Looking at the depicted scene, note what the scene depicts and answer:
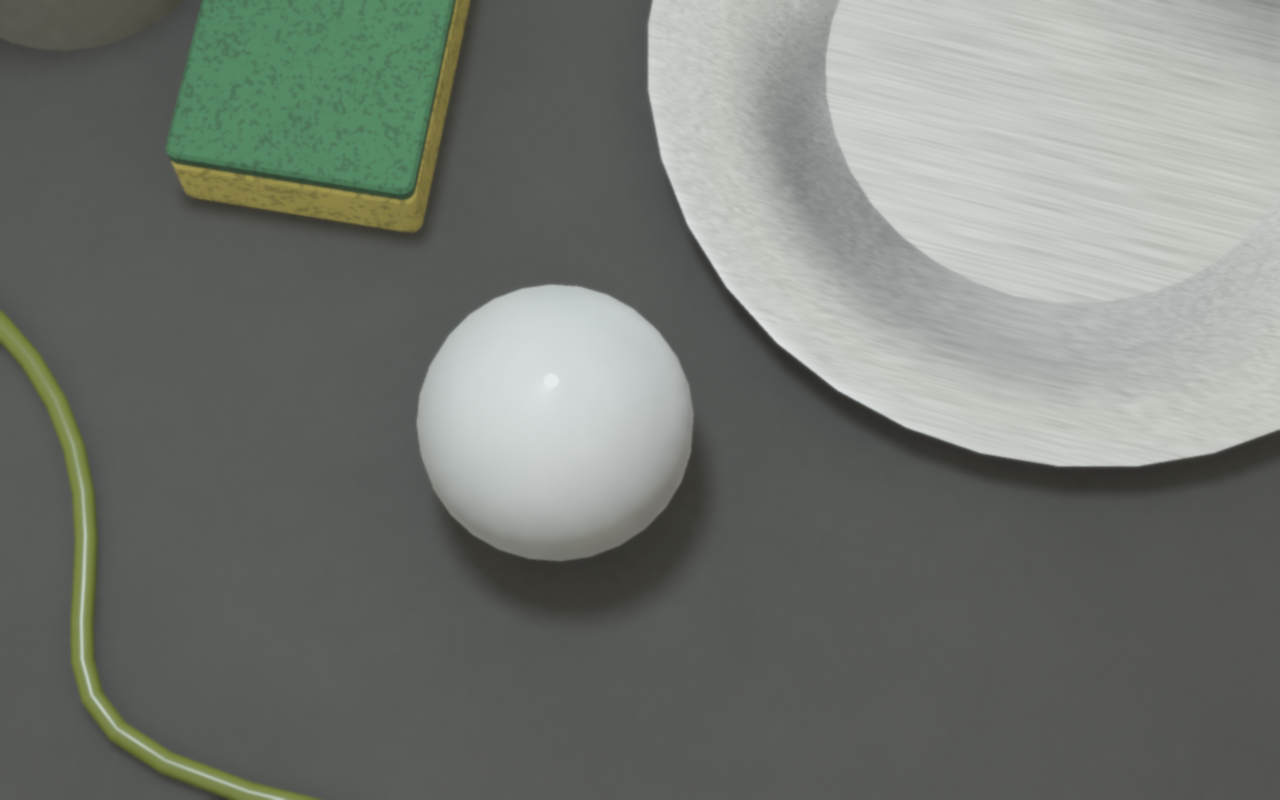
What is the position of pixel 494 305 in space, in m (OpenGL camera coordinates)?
(-0.035, 0.022, -0.568)

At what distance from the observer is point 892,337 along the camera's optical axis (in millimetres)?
608

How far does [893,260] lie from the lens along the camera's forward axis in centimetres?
62.1

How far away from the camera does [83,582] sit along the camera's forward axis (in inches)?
23.44

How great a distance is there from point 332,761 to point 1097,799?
0.19m

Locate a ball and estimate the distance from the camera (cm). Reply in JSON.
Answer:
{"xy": [555, 423], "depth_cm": 54.6}

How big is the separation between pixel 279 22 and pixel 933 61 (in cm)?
17.3

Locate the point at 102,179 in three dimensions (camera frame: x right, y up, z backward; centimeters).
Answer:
(-14.2, 5.8, -63.4)

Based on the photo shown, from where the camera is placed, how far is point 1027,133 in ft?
2.08

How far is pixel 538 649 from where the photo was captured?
23.48 inches

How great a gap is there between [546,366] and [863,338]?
0.10 meters

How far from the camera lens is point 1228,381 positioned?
23.79 inches

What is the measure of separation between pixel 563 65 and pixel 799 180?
73mm

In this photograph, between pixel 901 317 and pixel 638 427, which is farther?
pixel 901 317

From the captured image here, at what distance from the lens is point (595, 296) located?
0.57 m

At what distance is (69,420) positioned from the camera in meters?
0.61

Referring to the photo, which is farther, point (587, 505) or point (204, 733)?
point (204, 733)

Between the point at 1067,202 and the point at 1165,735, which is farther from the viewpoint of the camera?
the point at 1067,202
